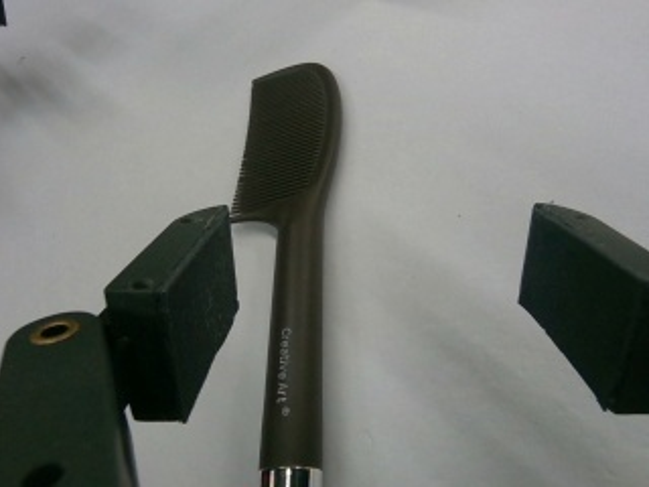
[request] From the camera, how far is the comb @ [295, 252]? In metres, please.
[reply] Somewhere near 0.167 m.
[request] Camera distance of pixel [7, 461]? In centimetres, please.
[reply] 5.0 cm.
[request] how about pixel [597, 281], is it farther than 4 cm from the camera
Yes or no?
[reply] Yes
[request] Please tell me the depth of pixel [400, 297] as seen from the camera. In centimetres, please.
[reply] That's 16.0 cm.
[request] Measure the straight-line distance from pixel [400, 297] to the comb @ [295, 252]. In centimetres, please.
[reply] It's about 4.3 cm.
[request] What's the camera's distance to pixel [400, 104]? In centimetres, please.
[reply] Somewhere near 21.2 cm.
